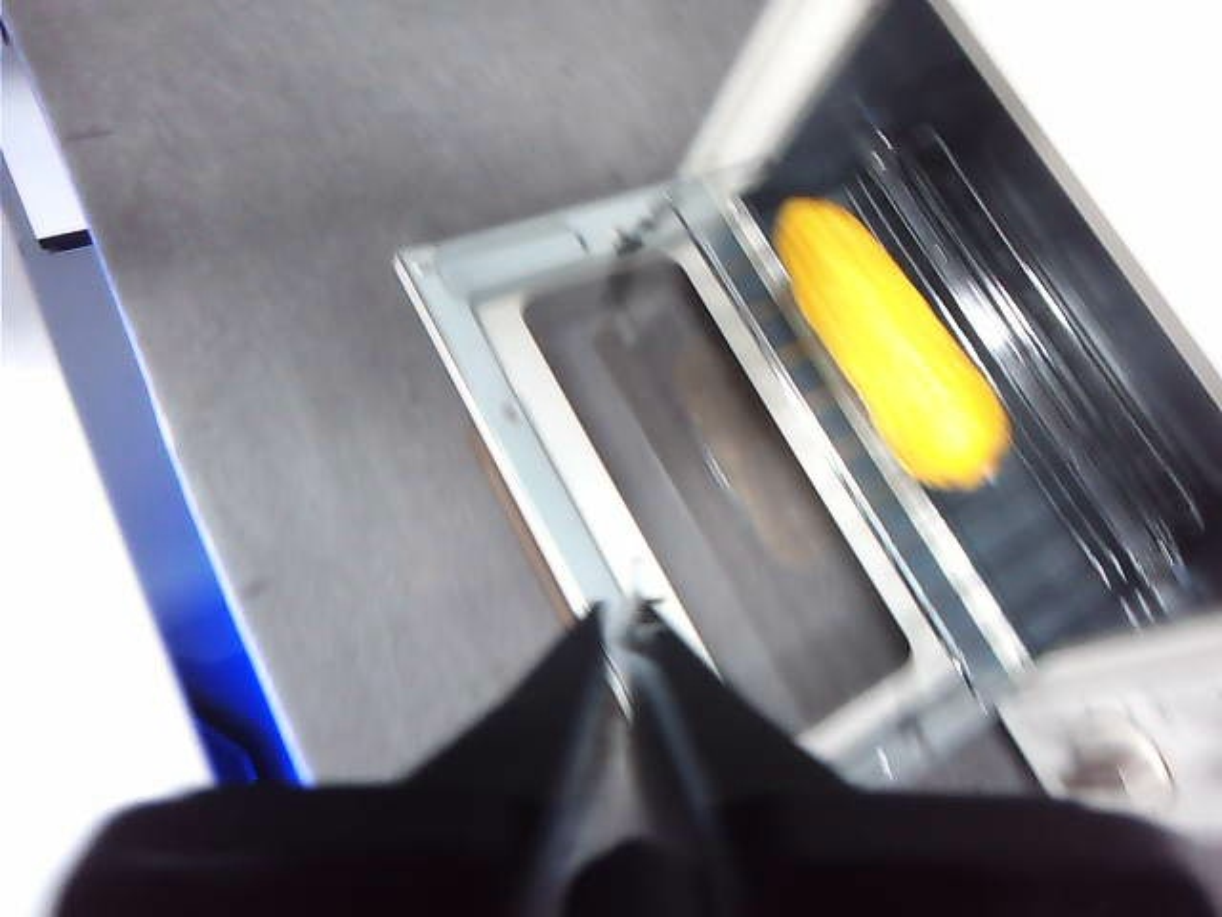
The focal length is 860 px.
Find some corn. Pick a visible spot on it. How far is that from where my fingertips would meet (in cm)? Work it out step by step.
Where the fingertips would meet: at (625, 621), depth ≈ 13.4 cm
Corn: at (936, 411), depth ≈ 33.1 cm
Forward = object depth - fingertip depth = 33.1 - 13.4 = 19.7 cm
Right of the fingertips ≈ 11.9 cm
Down from the fingertips ≈ -4.3 cm
Total distance = sqrt(forward^2 + right^2 + down^2) = sqrt(19.7^2 + 11.9^2 + (-4.3)^2) = 23.4 cm
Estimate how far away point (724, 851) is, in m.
0.069
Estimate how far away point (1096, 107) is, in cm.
26.3
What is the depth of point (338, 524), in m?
0.354
